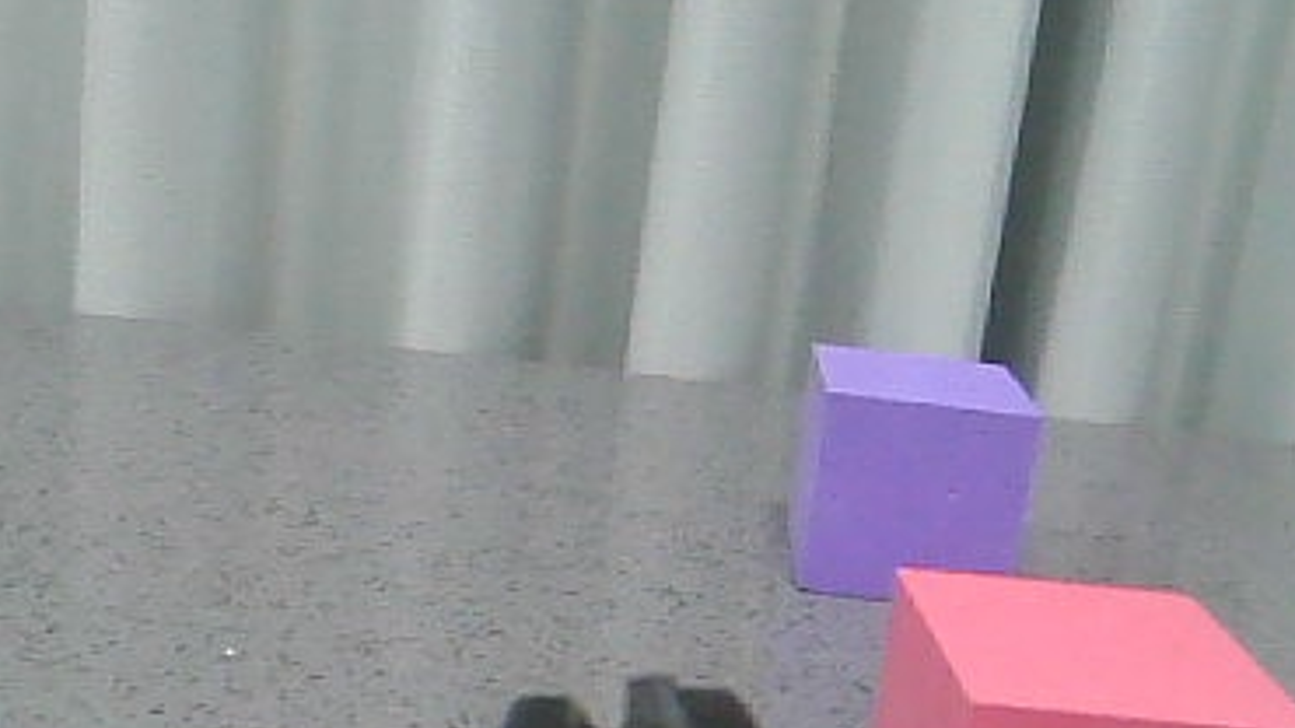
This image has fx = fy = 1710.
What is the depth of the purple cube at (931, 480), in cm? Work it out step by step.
Actual size: about 6.4 cm
Edges: (800, 465), (1030, 492)
Size in the image = sqrt((1030 - 800)^2 + (492 - 465)^2) = 232 px
Depth = focal length * actual size / size in the image = 1710 * 6.4 / 232 = 47.2 cm
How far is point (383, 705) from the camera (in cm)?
39.1
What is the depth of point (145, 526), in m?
0.483
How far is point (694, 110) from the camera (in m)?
0.698
